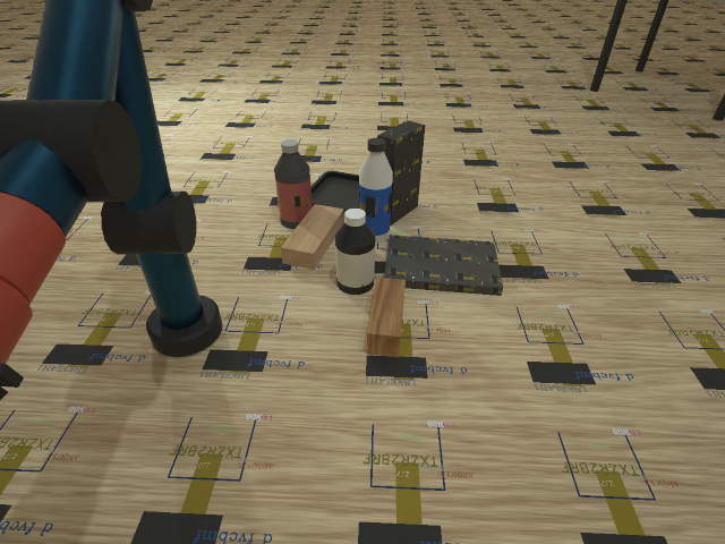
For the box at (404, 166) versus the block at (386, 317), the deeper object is the box.
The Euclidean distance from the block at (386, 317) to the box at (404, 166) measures thirteen inches.
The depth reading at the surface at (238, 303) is twenty-seven inches.
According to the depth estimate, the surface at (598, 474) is nineteen inches from the camera.
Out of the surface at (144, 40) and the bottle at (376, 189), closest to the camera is the bottle at (376, 189).
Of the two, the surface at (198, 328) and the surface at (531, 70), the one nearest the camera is the surface at (198, 328).
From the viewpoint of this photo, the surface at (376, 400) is twenty-two inches away.
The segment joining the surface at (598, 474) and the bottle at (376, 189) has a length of twenty inches.
